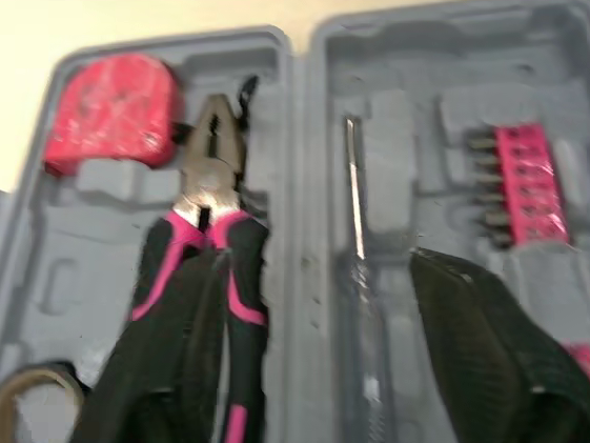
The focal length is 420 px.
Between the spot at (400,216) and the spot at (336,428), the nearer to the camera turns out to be the spot at (336,428).
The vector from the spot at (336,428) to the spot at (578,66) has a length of 166 mm.
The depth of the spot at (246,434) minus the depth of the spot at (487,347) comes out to 60 mm.
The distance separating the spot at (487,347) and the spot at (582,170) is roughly 116 mm.
